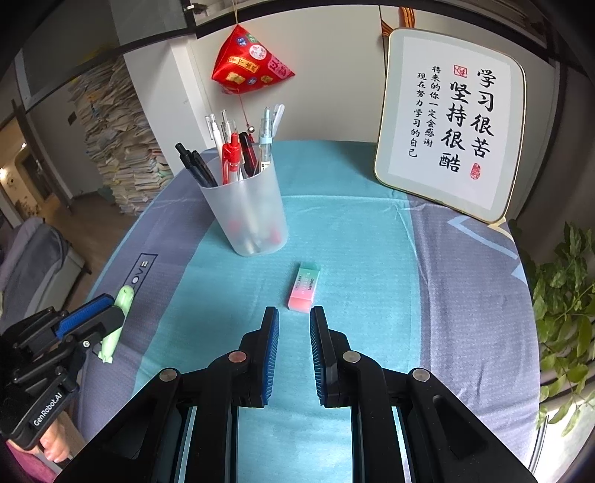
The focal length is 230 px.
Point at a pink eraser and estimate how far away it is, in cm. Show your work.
Position in the image: (304, 287)
Edges: (293, 284), (315, 290)
Span in the image = sqrt((315 - 293)^2 + (290 - 284)^2) = 23 px
Real span ≈ 2.0 cm
Depth = focal length * real span / span in the image = 230 * 2.0 / 23 = 20.0 cm
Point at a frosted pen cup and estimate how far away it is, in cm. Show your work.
Position in the image: (248, 212)
Edges: (213, 212), (280, 197)
Span in the image = sqrt((280 - 213)^2 + (212 - 197)^2) = 69 px
Real span ≈ 6.4 cm
Depth = focal length * real span / span in the image = 230 * 6.4 / 69 = 21.3 cm
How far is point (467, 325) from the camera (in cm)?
15.6
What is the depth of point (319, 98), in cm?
49.6
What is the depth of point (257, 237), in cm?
22.2
